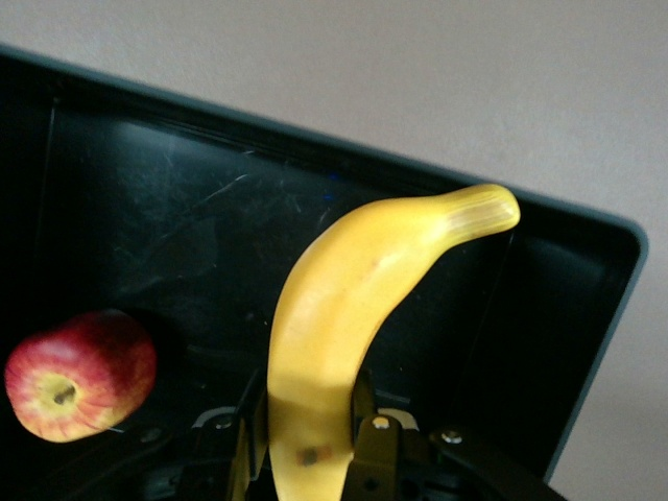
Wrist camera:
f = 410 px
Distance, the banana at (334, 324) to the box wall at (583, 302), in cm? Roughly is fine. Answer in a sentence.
Measured in 3D, the distance from the banana at (334, 324) to the box wall at (583, 302) is 13 centimeters.

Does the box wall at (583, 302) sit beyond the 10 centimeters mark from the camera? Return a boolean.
true

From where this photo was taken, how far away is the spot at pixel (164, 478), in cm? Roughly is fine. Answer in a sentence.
Along the camera's viewing axis, the spot at pixel (164, 478) is 11 centimeters out.

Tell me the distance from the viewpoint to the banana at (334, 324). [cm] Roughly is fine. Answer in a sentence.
Along the camera's viewing axis, the banana at (334, 324) is 13 centimeters out.

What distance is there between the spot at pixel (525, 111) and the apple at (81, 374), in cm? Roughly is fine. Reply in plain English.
Straight-line distance, the spot at pixel (525, 111) to the apple at (81, 374): 29 centimeters.

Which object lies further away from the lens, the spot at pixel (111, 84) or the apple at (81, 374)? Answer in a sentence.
Of the two, the spot at pixel (111, 84) and the apple at (81, 374), the farther is the apple at (81, 374).

